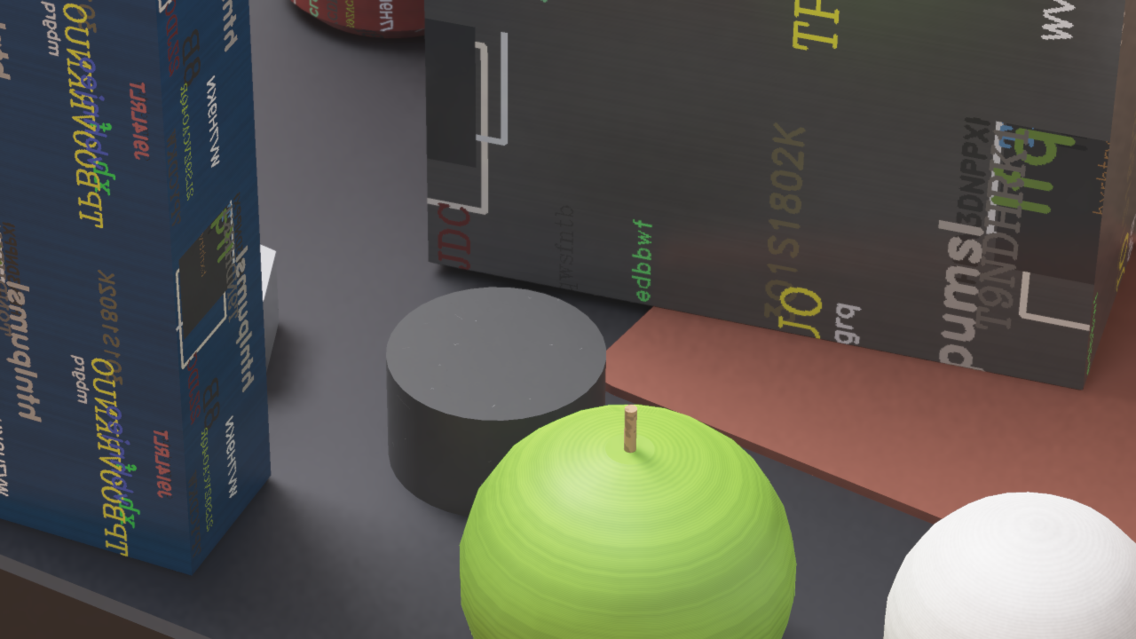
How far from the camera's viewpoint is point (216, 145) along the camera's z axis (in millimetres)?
801

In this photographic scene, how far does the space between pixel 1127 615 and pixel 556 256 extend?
202 mm

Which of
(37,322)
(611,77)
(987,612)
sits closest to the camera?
(987,612)

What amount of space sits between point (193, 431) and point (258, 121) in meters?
0.175

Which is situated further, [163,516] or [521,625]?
[163,516]

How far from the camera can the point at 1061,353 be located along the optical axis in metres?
0.891

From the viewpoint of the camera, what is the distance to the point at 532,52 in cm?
88.8

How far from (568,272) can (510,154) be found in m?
0.033

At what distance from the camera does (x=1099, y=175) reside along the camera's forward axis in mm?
860

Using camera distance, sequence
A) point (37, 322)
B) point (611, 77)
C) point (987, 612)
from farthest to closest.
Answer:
1. point (611, 77)
2. point (37, 322)
3. point (987, 612)

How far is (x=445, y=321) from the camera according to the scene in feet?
2.866

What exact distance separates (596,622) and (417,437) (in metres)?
0.103

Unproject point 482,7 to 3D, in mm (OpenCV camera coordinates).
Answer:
(-19, -70, 885)

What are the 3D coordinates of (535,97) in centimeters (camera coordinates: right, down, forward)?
(-0.7, -5.0, 89.5)

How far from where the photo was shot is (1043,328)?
0.888 meters

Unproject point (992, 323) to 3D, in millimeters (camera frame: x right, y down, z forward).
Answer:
(96, 1, 892)

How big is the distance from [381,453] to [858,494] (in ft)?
0.350

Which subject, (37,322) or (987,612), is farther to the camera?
(37,322)

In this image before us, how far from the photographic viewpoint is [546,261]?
3.023 feet

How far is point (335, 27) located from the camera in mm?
1018

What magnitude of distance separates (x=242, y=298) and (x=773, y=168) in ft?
0.426

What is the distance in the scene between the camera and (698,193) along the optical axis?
2.941 ft

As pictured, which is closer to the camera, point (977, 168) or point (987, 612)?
point (987, 612)
